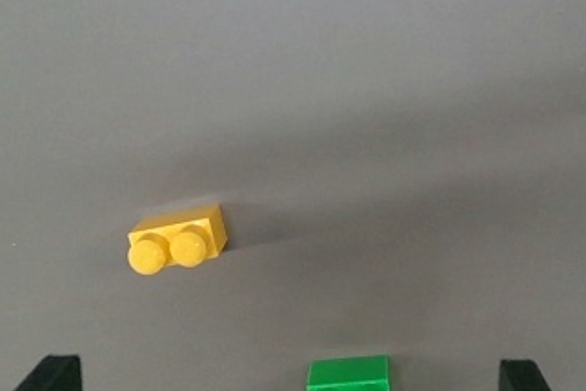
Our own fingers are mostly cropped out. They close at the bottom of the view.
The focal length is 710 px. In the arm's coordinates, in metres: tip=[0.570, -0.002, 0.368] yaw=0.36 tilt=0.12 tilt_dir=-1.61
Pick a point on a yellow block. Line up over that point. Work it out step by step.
Yellow block: at (175, 242)
Where the gripper would land: (347, 93)
Gap right in the picture: about -0.121 m
Gap up in the picture: about -0.095 m
Picture right, in the arm's axes = (cos(yaw), sin(yaw)) = (cos(0.36), sin(0.36)) = (0.936, 0.352)
Picture up, in the arm's axes = (-sin(yaw), cos(yaw)) = (-0.352, 0.936)
Move = gap right * picture right + gap up * picture up = -0.121 * (0.936, 0.352) + (-0.095) * (-0.352, 0.936) = (-0.080, -0.132) m
New position = tip + move = (0.570, -0.002) + (-0.080, -0.132) = (0.490, -0.134) m
Length of the move = sqrt((-0.080)^2 + (-0.132)^2) = 0.154 m
Lined up already (within 0.02 m)? 0.154 >= 0.02, so no
